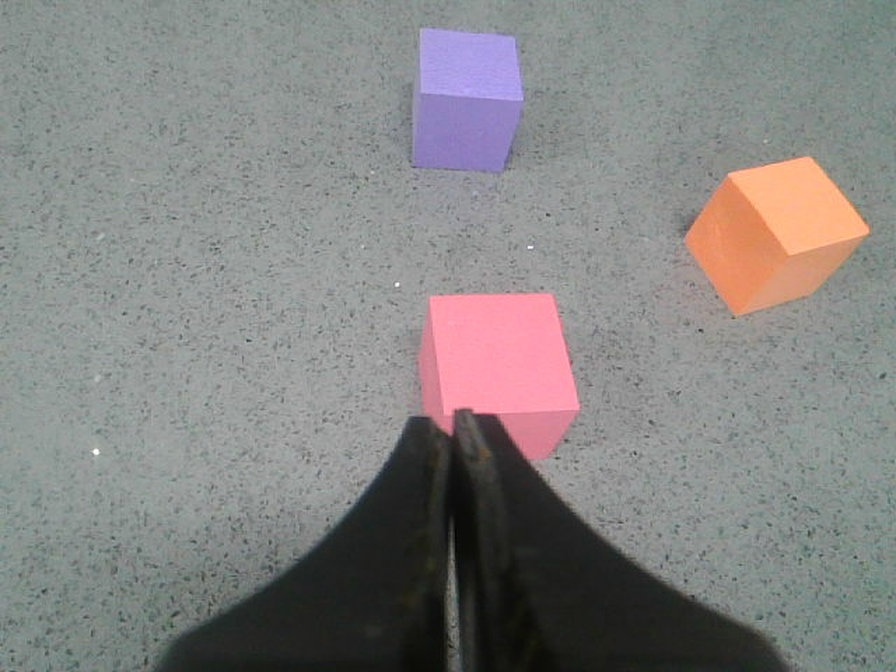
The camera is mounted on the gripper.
the purple cube physical width: 6.3 centimeters
distance camera to the purple cube: 40.3 centimeters
